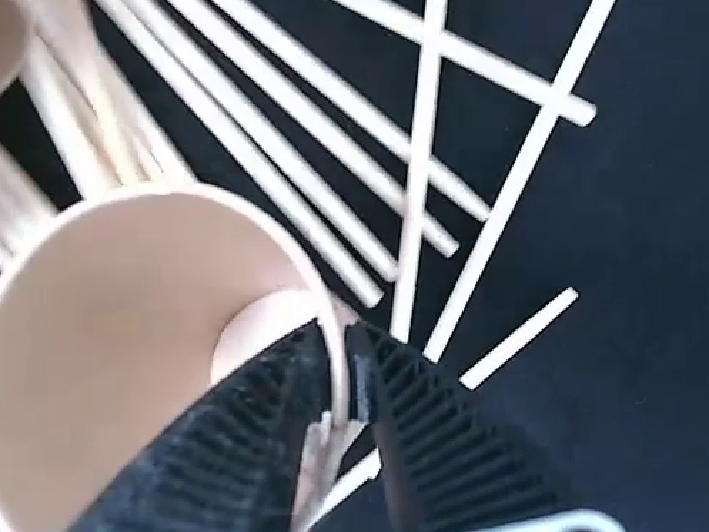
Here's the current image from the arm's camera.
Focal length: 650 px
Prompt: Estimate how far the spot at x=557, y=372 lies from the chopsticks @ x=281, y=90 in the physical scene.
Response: approx. 133 mm

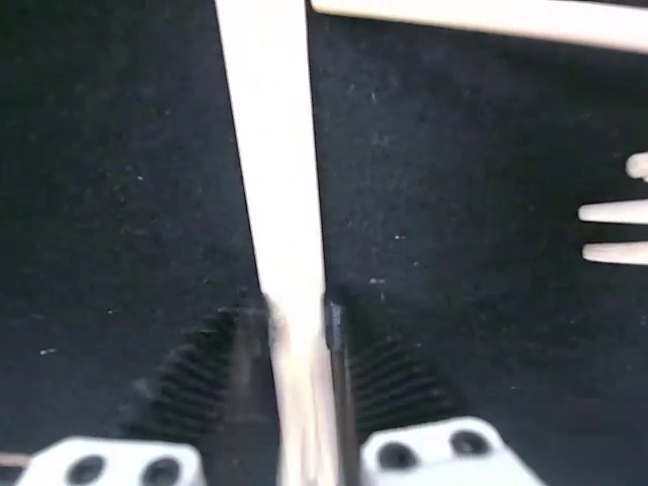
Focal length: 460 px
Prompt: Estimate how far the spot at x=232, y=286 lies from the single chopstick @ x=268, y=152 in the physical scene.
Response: approx. 37 mm

